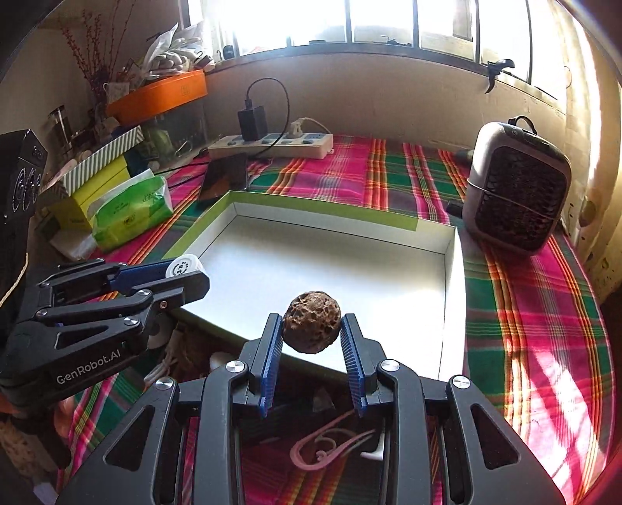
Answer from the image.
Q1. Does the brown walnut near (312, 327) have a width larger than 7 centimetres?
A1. nope

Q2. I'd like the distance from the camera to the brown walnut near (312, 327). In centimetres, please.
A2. 10.5 centimetres

